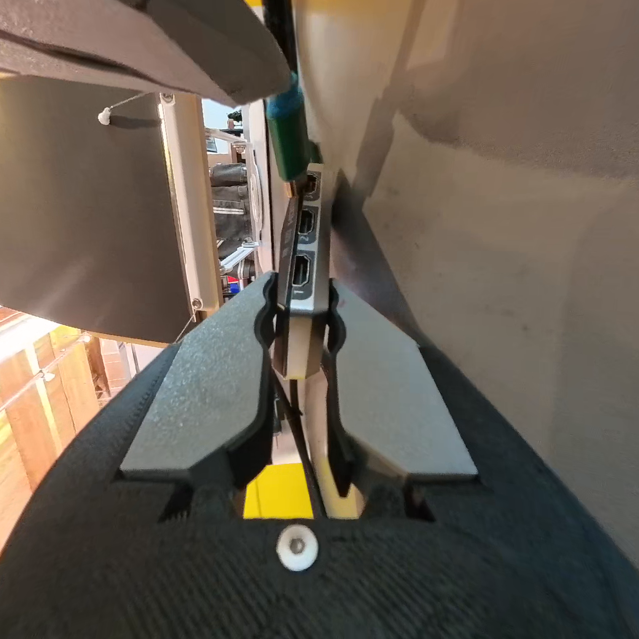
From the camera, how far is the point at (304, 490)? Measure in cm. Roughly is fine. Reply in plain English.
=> The point at (304, 490) lies at roughly 33 centimetres from the camera.
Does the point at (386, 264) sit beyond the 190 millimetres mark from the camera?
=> no
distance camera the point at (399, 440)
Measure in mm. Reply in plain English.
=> In this image, the depth of the point at (399, 440) is roughly 71 millimetres.
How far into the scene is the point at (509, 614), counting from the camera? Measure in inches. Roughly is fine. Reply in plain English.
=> The point at (509, 614) sits 2 inches from the camera.
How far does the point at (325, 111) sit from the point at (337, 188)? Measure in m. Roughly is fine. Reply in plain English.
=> From the point at (337, 188) to the point at (325, 111) it is 0.04 metres.
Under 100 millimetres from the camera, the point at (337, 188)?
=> no
